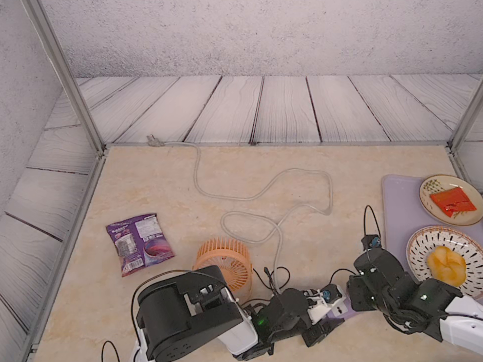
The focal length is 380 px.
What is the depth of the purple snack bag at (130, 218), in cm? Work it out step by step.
Actual size ≈ 13.3 cm
Edge pixels: (105, 225), (155, 212)
Size in pixels = √((155 − 105)² + (225 − 212)²) = 52 px
Depth = focal length × actual size / size in pixels = 380 × 13.3 / 52 = 97.2 cm
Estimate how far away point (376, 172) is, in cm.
116.7
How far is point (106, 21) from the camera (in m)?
0.956
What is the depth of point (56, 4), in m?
0.922
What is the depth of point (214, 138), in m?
1.257
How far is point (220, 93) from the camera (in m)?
1.124
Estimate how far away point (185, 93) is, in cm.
112.7
